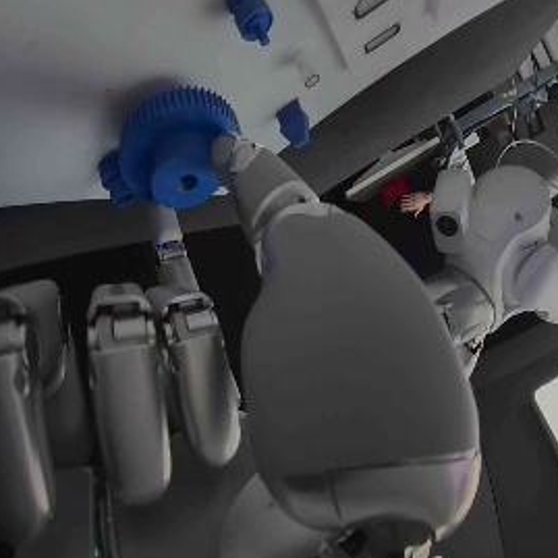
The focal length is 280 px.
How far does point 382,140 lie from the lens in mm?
432

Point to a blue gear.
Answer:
[179, 144]

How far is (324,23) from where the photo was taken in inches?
4.67

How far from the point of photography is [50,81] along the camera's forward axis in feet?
0.220

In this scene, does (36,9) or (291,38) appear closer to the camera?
(36,9)

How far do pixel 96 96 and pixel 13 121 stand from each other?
35 mm

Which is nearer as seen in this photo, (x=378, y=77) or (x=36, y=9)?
(x=36, y=9)

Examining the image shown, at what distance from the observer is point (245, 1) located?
0.079 metres

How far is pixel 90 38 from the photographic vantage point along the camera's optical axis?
0.064 m

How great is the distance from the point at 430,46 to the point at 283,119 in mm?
156

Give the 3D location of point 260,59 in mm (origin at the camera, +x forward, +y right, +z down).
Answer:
(124, -8, -89)

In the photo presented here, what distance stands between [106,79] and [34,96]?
0.029 m

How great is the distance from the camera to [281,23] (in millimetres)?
107

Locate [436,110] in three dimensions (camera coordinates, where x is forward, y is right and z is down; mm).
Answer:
(415, 283, -230)

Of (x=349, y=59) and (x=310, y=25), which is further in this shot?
(x=349, y=59)

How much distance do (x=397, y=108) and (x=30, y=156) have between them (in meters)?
0.376

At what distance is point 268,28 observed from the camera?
0.086 m

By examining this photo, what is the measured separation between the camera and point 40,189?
0.366 feet
